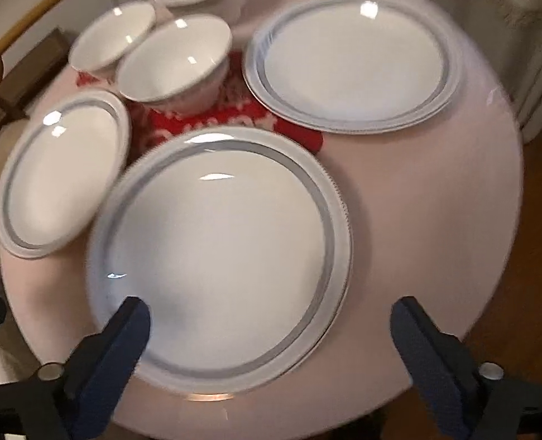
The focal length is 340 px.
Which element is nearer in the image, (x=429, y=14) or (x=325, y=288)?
(x=325, y=288)

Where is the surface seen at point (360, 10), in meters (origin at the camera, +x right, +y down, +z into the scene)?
(0.093, -0.216, 0.303)

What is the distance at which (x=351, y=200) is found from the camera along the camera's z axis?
0.25 m

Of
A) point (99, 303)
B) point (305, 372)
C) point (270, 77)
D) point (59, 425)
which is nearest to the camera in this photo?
point (59, 425)

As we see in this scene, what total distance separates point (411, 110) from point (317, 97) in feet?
0.26

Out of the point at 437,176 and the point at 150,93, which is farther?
the point at 150,93

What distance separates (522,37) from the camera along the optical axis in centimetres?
71.3

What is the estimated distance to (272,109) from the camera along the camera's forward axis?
281 millimetres

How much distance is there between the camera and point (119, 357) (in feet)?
0.28

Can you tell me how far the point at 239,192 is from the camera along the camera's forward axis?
0.27 m

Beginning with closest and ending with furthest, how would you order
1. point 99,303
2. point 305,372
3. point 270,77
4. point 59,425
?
point 59,425 → point 305,372 → point 99,303 → point 270,77

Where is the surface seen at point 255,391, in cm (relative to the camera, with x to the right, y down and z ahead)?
(-1.0, 11.6, 21.3)

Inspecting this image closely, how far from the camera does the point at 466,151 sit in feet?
0.81

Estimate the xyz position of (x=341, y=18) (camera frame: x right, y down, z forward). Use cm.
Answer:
(7.2, -20.5, 30.5)

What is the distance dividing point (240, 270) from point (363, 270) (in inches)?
3.40

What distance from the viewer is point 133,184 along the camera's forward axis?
28.2cm

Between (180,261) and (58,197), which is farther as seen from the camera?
(58,197)

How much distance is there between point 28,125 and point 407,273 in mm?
484

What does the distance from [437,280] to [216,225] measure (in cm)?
16.7

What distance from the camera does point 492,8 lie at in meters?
0.74

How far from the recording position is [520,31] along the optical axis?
69.9cm

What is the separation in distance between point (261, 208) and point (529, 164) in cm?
108.4

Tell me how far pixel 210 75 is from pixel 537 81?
3.271 ft
